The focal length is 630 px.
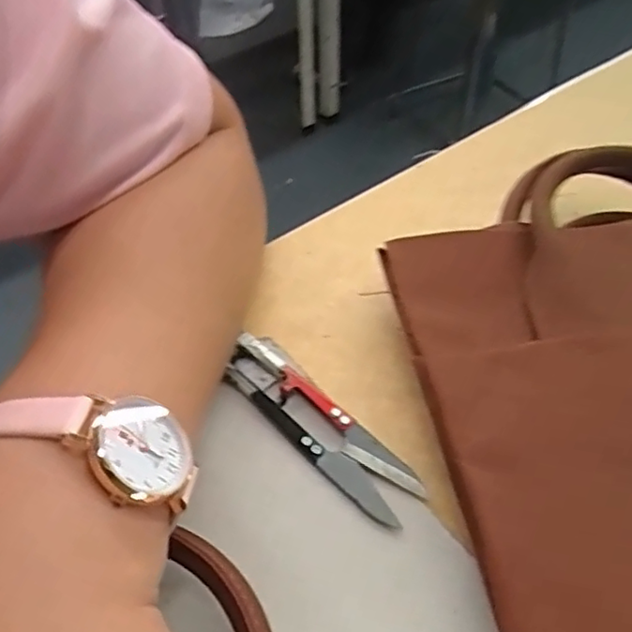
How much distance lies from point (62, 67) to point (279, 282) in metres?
0.142

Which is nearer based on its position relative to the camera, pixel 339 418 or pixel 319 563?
pixel 319 563

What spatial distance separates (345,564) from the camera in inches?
8.34

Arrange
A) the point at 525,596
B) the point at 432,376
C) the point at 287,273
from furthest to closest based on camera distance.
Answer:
the point at 287,273, the point at 432,376, the point at 525,596

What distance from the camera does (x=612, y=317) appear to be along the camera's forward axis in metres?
0.242

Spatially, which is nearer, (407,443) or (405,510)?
(405,510)

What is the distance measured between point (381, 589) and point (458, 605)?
0.082 ft

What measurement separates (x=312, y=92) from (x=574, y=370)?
5.919 feet

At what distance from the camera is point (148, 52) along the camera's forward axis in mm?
236

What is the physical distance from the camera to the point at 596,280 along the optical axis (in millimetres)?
255

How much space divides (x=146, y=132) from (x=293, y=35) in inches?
67.88

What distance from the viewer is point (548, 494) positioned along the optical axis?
0.659 ft

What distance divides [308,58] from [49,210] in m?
1.740

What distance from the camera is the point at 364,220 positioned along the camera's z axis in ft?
1.071

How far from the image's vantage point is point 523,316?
24.6 centimetres

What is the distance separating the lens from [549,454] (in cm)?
20.9

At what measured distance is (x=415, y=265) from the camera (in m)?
0.273

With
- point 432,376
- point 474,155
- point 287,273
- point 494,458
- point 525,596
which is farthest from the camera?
point 474,155

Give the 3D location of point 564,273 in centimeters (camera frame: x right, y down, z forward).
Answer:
(10.2, -1.7, 25.7)

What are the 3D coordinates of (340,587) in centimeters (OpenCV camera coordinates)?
(0.8, 9.0, 20.7)

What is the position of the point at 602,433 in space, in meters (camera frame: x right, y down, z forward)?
(0.097, 0.040, 0.213)

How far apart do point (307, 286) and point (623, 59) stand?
344 mm

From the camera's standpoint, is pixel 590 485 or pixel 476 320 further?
pixel 476 320
